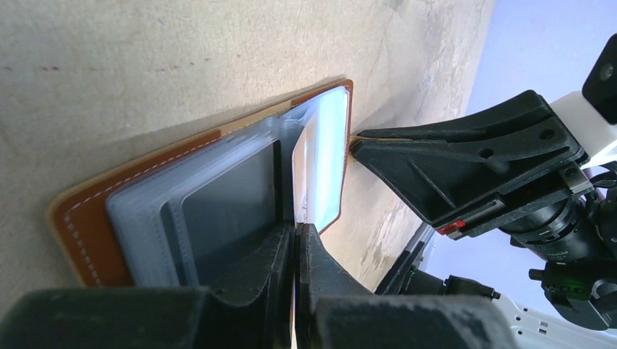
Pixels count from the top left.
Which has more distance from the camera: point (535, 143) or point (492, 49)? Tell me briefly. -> The more distant is point (492, 49).
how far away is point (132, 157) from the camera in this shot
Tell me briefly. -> It's about 9.6cm away.
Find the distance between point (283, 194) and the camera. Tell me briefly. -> Its depth is about 15.1cm.
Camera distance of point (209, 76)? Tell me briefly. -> It's roughly 11.0cm from the lens.
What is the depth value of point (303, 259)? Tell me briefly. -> That's 9.7cm.
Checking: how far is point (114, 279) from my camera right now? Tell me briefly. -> Maybe 9.4cm.
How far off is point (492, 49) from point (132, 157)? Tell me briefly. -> Around 70.4cm.
